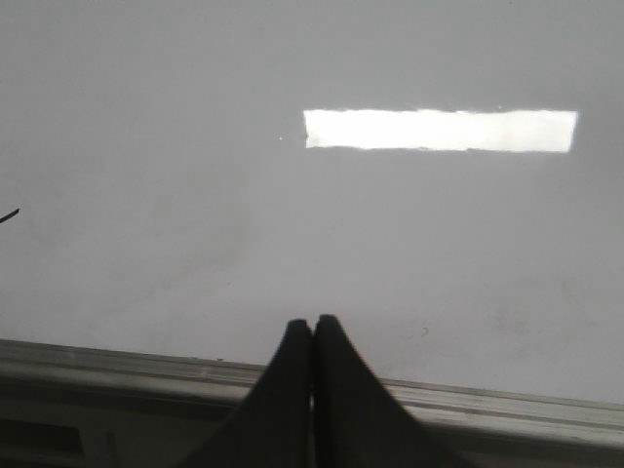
real distance the whiteboard near 196,215 to the surface at 209,235: 0.6 inches.
depth to the whiteboard near 196,215: 10.8 inches.
the surface at 546,319 or the surface at 97,85 farther away: The surface at 97,85.
the surface at 292,261 z distance from camera: 10.3 inches.
d(the surface at 252,351, the surface at 546,319): 5.9 inches.
depth reading for the surface at 67,379: 10.0 inches.
3D distance between the surface at 292,261 and the surface at 97,85: 6.8 inches.
